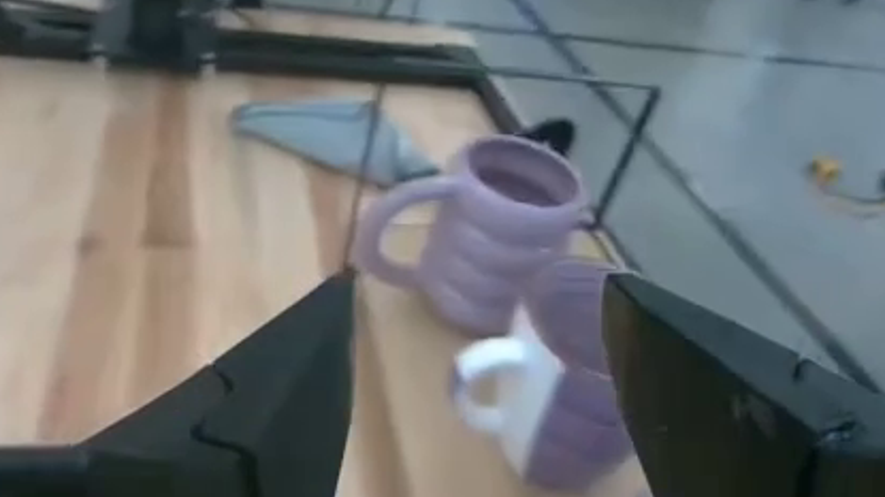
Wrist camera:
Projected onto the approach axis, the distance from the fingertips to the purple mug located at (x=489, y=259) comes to twenty-six centimetres.
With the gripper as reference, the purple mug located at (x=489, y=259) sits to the right.
